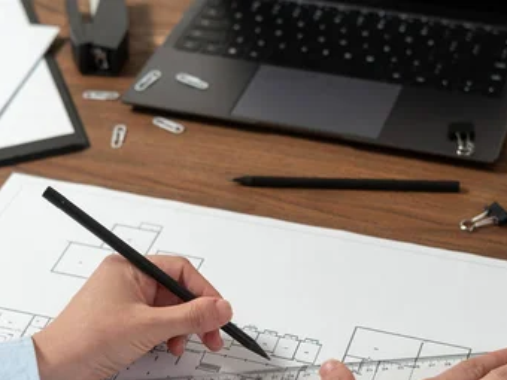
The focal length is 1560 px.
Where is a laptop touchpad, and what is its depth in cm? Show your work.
Location: (318, 102)
Edges: (243, 94), (391, 109)
Apparent size = sqrt((391 - 243)^2 + (109 - 94)^2) = 149 px
Real size ≈ 11.9 cm
Depth = focal length * real size / apparent size = 1560 * 11.9 / 149 = 124.6 cm
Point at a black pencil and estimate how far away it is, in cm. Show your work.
Location: (142, 261)
Edges: (46, 190), (267, 356)
Apparent size = sqrt((267 - 46)^2 + (356 - 190)^2) = 276 px
Real size ≈ 18.8 cm
Depth = focal length * real size / apparent size = 1560 * 18.8 / 276 = 106.3 cm
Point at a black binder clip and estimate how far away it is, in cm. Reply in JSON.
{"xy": [486, 218], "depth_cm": 115.7}
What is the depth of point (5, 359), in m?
1.03
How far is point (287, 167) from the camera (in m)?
1.22
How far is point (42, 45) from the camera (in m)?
1.35
